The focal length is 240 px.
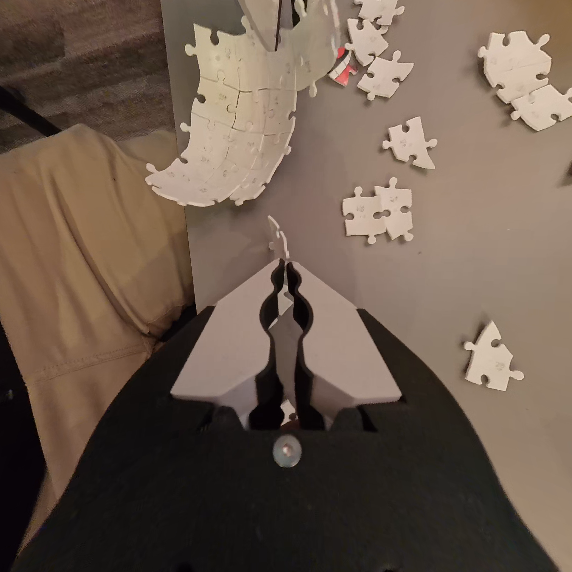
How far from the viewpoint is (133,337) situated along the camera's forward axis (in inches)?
9.88

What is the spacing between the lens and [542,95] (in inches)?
6.39

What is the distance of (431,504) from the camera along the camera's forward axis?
43 mm

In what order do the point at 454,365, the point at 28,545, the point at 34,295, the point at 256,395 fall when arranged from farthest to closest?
the point at 34,295
the point at 454,365
the point at 256,395
the point at 28,545

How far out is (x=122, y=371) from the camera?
0.757 ft

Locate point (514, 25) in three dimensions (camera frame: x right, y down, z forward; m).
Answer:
(0.163, -0.186, 0.171)

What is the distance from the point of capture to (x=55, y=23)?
3.604ft

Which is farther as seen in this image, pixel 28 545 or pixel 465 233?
pixel 465 233

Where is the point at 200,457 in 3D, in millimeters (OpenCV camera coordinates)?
(-17, 35, 48)

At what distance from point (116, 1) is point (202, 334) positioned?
1776mm

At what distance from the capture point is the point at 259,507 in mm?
42

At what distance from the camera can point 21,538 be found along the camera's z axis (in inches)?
7.27

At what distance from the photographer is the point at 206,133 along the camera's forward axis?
0.555 feet

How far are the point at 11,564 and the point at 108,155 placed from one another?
0.34m

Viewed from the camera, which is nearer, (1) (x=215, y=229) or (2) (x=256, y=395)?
(2) (x=256, y=395)

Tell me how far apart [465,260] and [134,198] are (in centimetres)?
28.5

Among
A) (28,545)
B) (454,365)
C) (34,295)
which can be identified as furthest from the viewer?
(34,295)

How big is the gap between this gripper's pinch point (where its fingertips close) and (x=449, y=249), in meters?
0.11

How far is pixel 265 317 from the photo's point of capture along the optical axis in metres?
0.10

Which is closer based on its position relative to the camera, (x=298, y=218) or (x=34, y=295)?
(x=298, y=218)

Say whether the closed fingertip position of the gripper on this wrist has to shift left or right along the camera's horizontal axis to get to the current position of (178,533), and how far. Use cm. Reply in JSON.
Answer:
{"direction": "left", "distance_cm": 1.8}

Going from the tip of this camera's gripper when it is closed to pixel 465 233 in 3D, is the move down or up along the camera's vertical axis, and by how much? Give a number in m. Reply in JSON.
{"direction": "up", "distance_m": 0.021}

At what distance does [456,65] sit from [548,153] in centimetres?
8.9

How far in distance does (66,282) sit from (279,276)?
8.50 inches

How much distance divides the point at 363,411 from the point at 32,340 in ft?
0.87

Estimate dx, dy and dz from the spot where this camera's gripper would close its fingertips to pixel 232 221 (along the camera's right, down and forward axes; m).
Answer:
(-0.042, -0.035, 0.033)

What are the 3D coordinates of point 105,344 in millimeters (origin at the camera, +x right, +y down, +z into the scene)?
(-170, 55, 226)
